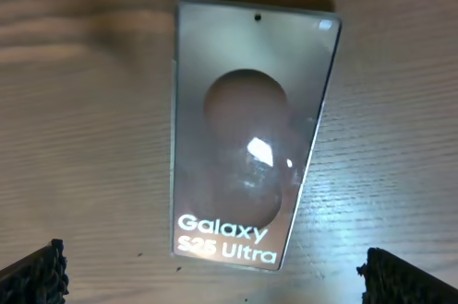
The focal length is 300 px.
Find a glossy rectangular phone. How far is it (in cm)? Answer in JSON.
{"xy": [256, 51], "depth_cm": 14.5}
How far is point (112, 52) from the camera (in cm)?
16.0
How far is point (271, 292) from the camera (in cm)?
23.3
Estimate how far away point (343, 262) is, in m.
0.21
